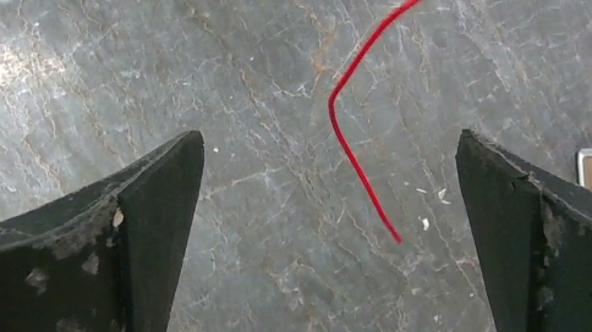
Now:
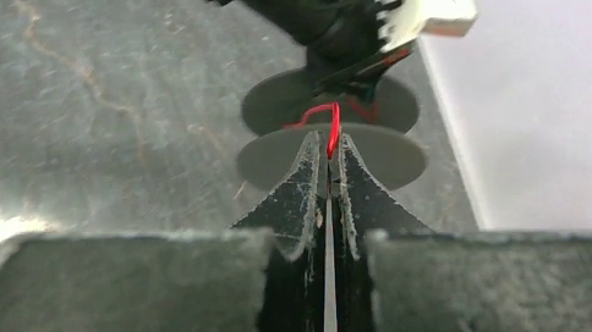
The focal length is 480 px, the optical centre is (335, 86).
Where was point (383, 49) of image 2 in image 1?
moved
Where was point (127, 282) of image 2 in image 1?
on the gripper
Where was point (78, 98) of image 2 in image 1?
out of view
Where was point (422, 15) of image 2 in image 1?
out of view
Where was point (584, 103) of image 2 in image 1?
out of view
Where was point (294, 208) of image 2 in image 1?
on the gripper
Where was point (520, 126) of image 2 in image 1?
out of view
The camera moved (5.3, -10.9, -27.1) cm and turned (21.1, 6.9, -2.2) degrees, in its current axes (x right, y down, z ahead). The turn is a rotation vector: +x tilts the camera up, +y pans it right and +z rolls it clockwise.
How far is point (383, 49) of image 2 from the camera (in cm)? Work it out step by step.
Match in image 1: it moved, so can't triangulate
Depth by eye ≈ 37.7 cm
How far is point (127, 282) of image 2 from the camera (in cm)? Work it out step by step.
Match in image 1: it moves with the camera, so can't triangulate
Depth by eye ≈ 3.2 cm
